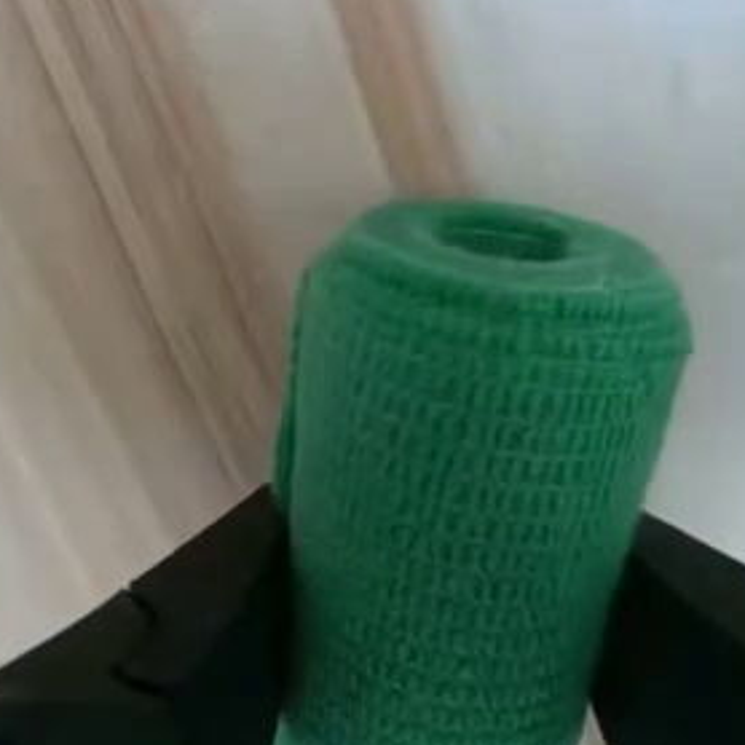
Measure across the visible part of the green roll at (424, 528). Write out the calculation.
Actual size ≈ 3.4 cm
Endpoints: (282, 512), (628, 553)
Size in pixels = √((628 − 282)² + (553 − 512)²) = 348 px
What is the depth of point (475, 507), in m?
0.075
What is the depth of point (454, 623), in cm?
7.9
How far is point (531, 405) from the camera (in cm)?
7.2
